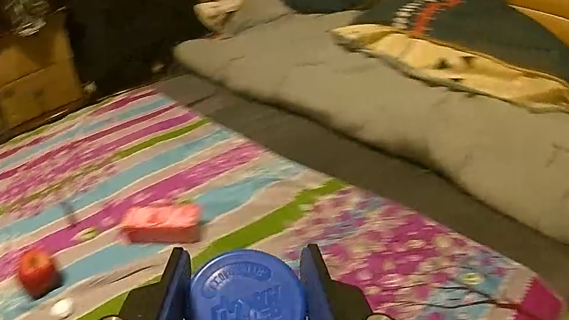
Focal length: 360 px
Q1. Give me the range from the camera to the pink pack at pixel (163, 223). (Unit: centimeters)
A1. The camera is 56.2 centimeters from the pink pack at pixel (163, 223).

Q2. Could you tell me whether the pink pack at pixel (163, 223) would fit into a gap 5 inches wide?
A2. yes

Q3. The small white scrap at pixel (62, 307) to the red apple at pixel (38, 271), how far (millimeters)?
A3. Around 70 millimeters.

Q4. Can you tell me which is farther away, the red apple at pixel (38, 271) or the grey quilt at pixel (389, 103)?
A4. The grey quilt, it's more distant.

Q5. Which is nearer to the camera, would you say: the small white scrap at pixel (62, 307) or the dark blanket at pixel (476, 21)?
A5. The small white scrap is nearer.

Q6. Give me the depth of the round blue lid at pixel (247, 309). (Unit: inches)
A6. 3.9 inches.

